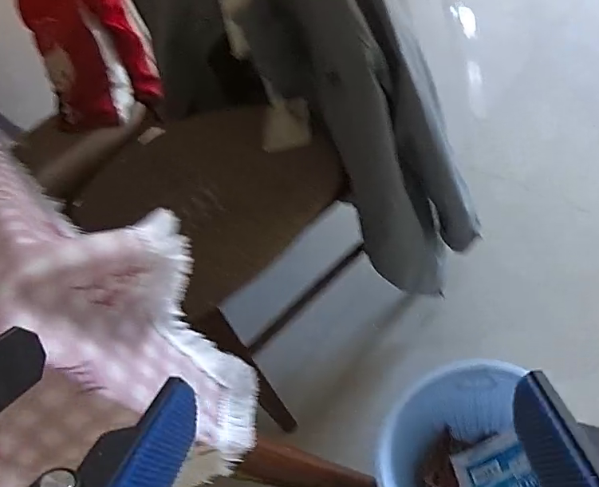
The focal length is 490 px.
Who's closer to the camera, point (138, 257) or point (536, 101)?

point (138, 257)

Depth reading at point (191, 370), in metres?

0.383

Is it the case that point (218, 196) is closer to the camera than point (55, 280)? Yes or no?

no

